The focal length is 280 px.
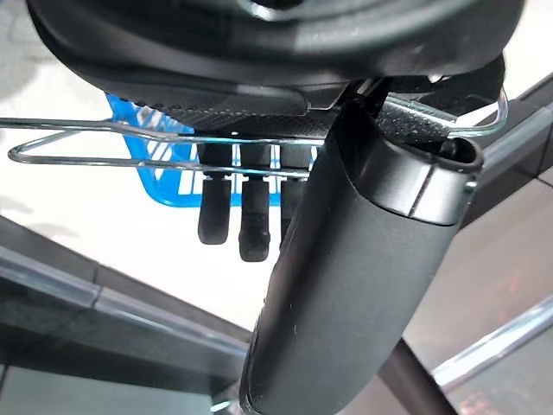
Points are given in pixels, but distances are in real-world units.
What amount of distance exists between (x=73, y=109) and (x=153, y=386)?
37.78 inches

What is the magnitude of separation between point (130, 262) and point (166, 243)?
11.9cm

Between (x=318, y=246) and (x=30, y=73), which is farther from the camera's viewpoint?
(x=30, y=73)

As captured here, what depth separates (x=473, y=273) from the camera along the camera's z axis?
38.79 inches

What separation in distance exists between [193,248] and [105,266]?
0.788 feet

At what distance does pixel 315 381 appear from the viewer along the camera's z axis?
0.087 m

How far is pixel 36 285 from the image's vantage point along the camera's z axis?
1.930 ft

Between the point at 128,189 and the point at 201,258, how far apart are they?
331 mm

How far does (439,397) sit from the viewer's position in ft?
3.394

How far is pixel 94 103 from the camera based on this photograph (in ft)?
1.831

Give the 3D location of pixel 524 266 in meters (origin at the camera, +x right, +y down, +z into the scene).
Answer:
(0.806, 0.210, 0.919)

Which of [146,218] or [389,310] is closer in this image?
[389,310]

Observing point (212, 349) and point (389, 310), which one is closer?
point (389, 310)

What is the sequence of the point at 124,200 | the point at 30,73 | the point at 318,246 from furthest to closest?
the point at 124,200 > the point at 30,73 > the point at 318,246

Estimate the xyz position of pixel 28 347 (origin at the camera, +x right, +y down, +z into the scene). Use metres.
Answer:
(-0.629, 0.355, 0.683)

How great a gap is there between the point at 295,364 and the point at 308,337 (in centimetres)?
1.2

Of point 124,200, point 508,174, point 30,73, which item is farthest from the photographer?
point 508,174

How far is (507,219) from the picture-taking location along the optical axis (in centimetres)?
103.1

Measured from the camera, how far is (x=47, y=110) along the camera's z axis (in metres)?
0.539

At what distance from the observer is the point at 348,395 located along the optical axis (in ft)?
0.295

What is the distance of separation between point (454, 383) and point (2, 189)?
1129mm

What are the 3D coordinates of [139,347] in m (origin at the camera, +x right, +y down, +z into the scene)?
(-0.431, 0.430, 0.835)

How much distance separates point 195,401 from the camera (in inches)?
44.28
